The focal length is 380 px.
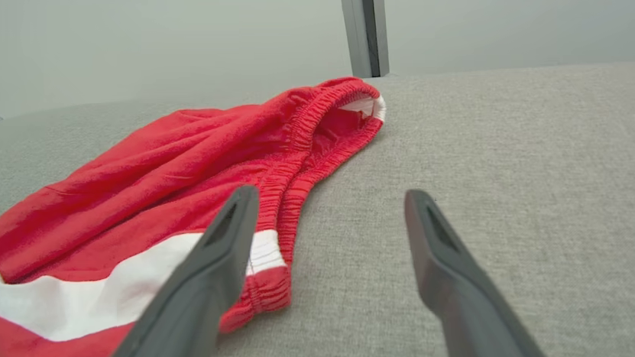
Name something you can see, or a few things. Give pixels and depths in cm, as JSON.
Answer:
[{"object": "garment", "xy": [138, 212], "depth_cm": 23.3}]

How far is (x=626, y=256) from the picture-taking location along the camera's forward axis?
16.3 cm

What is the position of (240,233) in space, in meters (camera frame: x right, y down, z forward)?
(-0.018, 0.013, 0.089)

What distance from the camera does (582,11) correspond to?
54.7 cm

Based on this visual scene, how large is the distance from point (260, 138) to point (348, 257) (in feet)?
0.334

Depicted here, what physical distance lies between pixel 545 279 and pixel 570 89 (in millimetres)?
212

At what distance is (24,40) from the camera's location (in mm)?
830

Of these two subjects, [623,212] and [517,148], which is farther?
[517,148]

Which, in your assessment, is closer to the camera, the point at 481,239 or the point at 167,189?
the point at 481,239

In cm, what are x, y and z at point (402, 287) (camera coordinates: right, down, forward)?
(4.0, 5.2, 17.5)

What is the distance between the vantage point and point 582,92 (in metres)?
0.291

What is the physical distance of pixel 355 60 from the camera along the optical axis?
0.691m

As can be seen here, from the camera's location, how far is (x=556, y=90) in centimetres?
30.2

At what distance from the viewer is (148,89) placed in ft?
2.725

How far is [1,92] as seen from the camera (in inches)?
37.06

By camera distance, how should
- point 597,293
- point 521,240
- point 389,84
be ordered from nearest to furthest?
point 597,293, point 521,240, point 389,84

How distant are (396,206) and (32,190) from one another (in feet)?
1.062

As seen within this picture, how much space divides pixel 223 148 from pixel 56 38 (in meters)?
0.806
